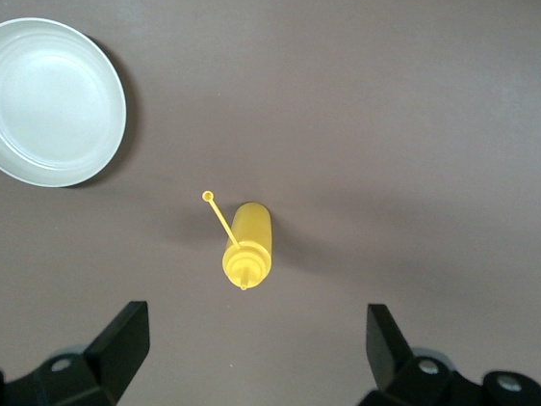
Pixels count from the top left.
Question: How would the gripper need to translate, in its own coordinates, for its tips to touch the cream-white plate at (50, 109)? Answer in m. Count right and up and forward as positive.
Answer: -0.279, +0.108, +0.314

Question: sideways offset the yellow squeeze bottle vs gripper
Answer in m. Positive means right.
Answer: -0.023

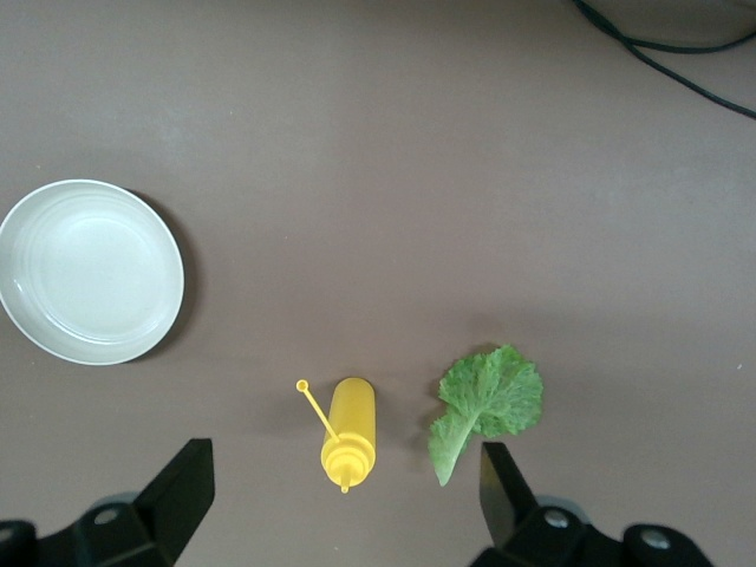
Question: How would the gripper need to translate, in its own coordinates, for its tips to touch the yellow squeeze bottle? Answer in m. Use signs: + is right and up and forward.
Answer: -0.015, -0.107, +0.207

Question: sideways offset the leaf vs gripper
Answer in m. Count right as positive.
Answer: +0.138

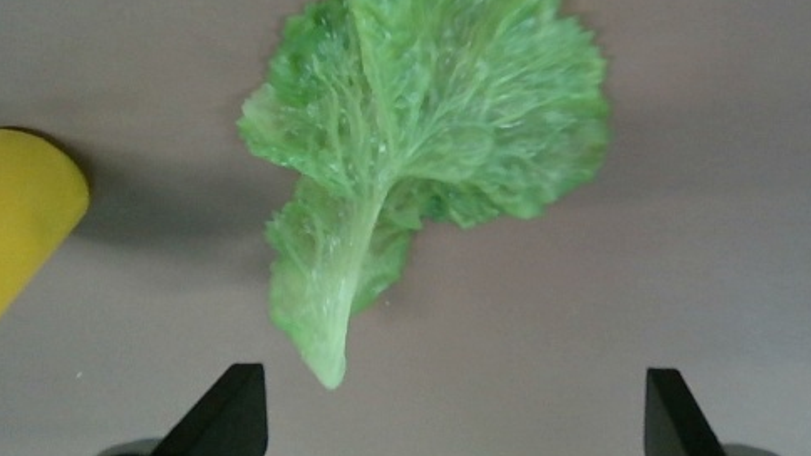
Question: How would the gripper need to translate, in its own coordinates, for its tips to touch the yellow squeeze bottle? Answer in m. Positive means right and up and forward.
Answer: -0.149, +0.039, +0.057

